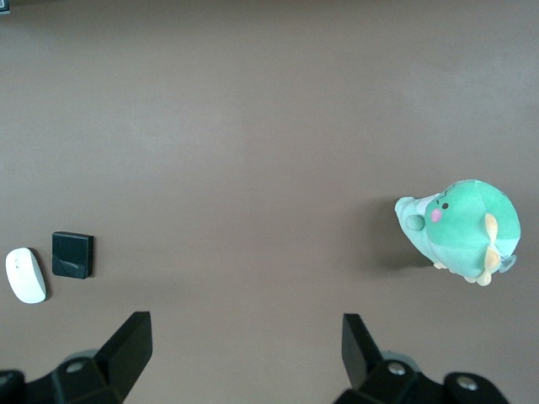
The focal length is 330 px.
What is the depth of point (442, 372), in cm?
59.2
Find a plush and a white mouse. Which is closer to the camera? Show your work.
Plush: pixel (465, 227), depth: about 38.2 cm
White mouse: pixel (25, 277), depth: about 63.1 cm
Compare the depths: 38.2 < 63.1
Answer: plush
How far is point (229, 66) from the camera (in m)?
0.557
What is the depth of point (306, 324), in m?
0.605
